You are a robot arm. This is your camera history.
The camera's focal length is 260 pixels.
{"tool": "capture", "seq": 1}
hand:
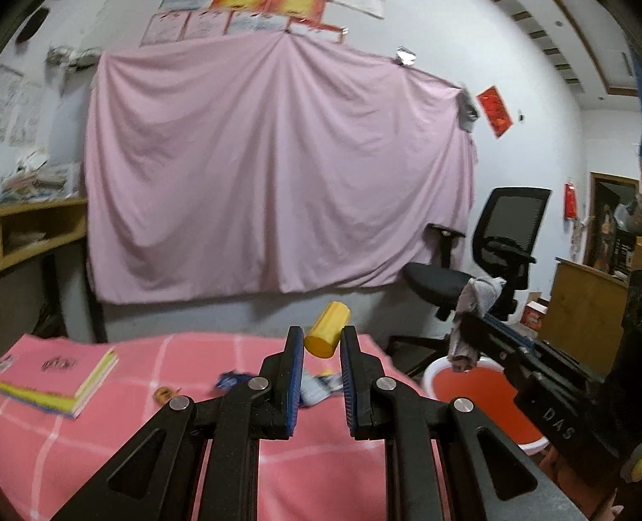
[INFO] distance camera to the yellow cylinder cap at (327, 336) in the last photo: 11.4 cm
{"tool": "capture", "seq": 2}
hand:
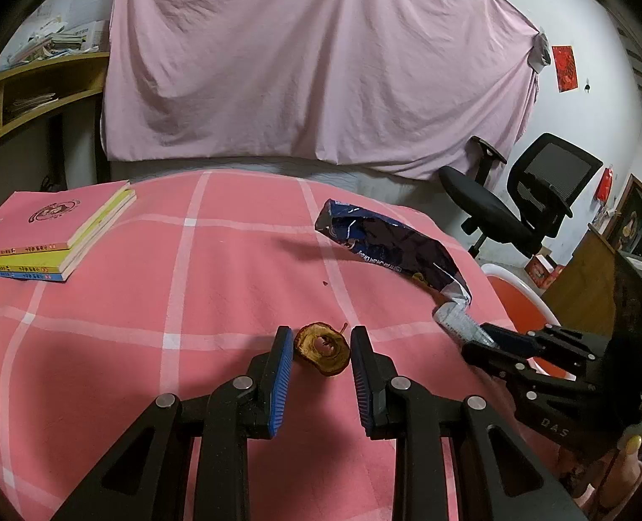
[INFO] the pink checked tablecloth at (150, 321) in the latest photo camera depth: 11.4 cm
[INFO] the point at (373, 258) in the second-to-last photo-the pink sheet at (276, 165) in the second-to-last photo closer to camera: The pink sheet at (276, 165) in the second-to-last photo
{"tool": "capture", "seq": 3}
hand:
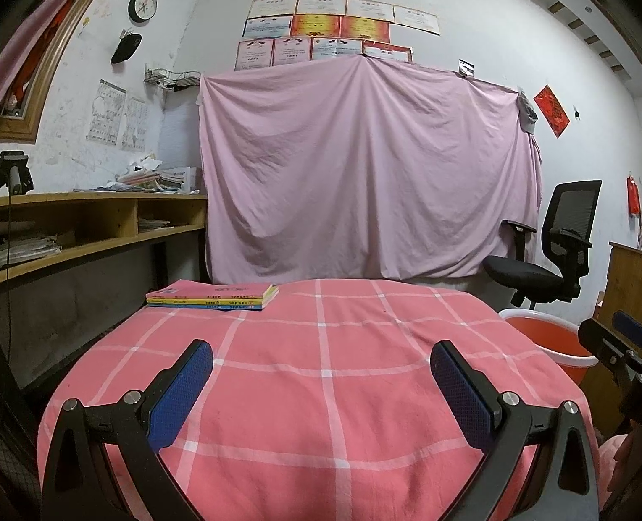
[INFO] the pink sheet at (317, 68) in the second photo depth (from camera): 69.5 cm
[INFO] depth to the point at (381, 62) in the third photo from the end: 96.2 cm
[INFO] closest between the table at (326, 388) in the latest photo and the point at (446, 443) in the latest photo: The point at (446, 443) in the latest photo
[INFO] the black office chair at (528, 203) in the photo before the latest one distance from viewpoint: 91.0 cm
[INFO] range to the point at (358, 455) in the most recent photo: 13.6 cm
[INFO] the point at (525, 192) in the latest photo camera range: 112.0 cm
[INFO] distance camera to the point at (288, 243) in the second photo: 19.7 cm
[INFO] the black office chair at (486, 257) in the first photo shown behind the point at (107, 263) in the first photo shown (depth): 35.2 cm
